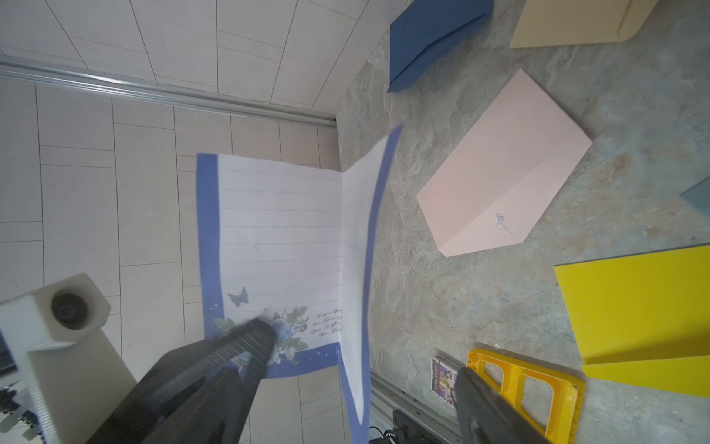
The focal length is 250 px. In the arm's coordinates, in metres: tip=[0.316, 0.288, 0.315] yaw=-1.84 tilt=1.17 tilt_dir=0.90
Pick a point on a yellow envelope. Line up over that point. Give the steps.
Yellow envelope: at (637, 301)
Going straight down, the gripper lands at: (654, 285)
Gap right in the picture ~ -0.009 m
Gap up in the picture ~ -0.016 m
Picture right, in the arm's axes = (cos(yaw), sin(yaw)) = (cos(-1.84), sin(-1.84)) = (-0.266, -0.964)
Picture up, in the arm's axes = (-sin(yaw), cos(yaw)) = (0.964, -0.266)
Move = gap right * picture right + gap up * picture up = -0.009 * (-0.266, -0.964) + (-0.016) * (0.964, -0.266) = (-0.013, 0.013) m
Target = tip + move = (0.316, 0.288) + (-0.013, 0.013) = (0.303, 0.301) m
Distance to move = sqrt((-0.013)**2 + 0.013**2) = 0.018 m
Lined up already (within 0.02 m)? 0.018 < 0.02, so yes
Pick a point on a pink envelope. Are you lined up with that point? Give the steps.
Pink envelope: at (484, 199)
Going straight down, the gripper lands at: (654, 285)
Gap right in the picture ~ -0.162 m
Gap up in the picture ~ 0.075 m
Picture right, in the arm's axes = (cos(yaw), sin(yaw)) = (cos(-1.84), sin(-1.84)) = (-0.266, -0.964)
Picture up, in the arm's axes = (-sin(yaw), cos(yaw)) = (0.964, -0.266)
Move = gap right * picture right + gap up * picture up = -0.162 * (-0.266, -0.964) + 0.075 * (0.964, -0.266) = (0.115, 0.136) m
Target = tip + move = (0.316, 0.288) + (0.115, 0.136) = (0.431, 0.424) m
Distance to move = sqrt(0.115**2 + 0.136**2) = 0.178 m
Lined up (within 0.02 m)? 0.178 >= 0.02, so no
